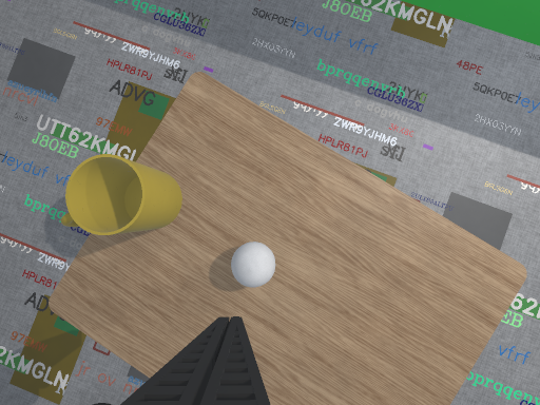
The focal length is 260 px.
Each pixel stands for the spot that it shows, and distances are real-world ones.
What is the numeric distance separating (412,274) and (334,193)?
0.152 meters

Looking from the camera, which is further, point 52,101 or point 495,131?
point 52,101

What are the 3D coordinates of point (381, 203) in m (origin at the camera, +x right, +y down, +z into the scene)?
(0.153, 0.001, 0.363)

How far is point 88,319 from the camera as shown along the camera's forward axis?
0.371 metres

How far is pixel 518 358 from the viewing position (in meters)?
0.349

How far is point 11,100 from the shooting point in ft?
1.277

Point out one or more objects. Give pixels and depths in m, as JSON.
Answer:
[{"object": "ball", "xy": [253, 264], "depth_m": 0.310}, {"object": "mug", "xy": [118, 196], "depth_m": 0.358}]

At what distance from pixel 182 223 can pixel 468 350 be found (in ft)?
1.386

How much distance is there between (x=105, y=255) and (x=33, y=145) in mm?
196

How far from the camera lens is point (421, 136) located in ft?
1.198

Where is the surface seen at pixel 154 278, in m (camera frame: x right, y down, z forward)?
(-0.162, 0.107, 0.370)

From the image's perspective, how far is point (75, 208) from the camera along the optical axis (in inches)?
10.99

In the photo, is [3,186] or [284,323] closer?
[284,323]

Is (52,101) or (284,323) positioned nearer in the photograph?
(284,323)

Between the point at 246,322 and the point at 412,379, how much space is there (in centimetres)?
23.5

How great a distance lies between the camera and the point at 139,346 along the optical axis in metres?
0.367

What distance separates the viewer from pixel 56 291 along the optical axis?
1.228 feet

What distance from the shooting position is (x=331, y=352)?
357 mm
